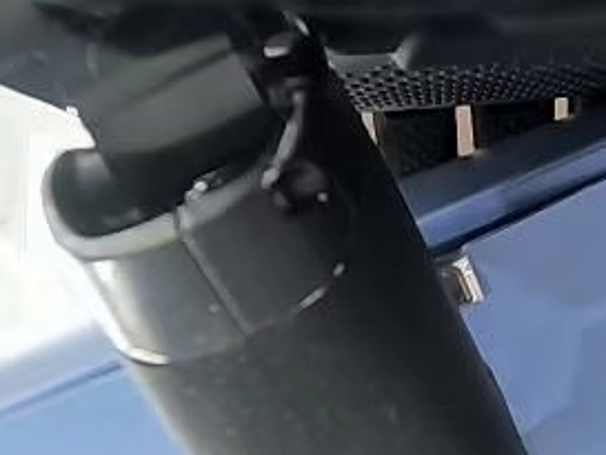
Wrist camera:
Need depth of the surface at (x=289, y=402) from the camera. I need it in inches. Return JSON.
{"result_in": 2.6}
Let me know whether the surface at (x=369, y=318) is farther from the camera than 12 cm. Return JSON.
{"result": false}
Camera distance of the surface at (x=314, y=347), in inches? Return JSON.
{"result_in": 2.5}
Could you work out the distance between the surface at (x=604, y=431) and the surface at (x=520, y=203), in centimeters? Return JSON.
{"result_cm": 4.3}
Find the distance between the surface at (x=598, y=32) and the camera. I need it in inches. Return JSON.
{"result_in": 2.3}
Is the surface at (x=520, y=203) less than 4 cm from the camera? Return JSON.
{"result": false}
